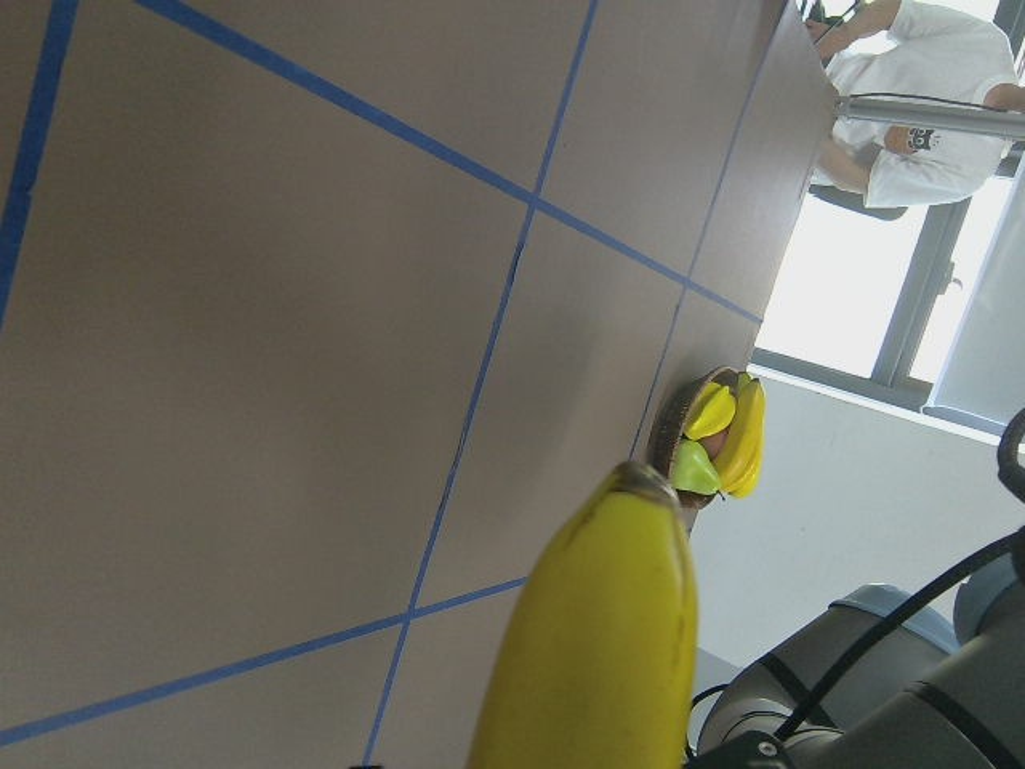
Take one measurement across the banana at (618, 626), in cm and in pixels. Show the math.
True size ~ 3.5 cm
Opposite edges: (515, 609), (695, 639)
Size in the image = sqrt((695 - 515)**2 + (639 - 609)**2) = 182 px
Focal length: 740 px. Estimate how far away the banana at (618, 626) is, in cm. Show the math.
Depth = focal length * true size / size in the image = 740 * 3.5 / 182 = 14.2 cm
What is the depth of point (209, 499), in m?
0.469
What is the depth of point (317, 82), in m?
0.439
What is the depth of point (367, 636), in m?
0.651
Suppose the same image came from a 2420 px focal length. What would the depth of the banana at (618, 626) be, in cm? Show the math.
Depth = focal length * true size / size in the image = 2420 * 3.5 / 182 = 46.5 cm
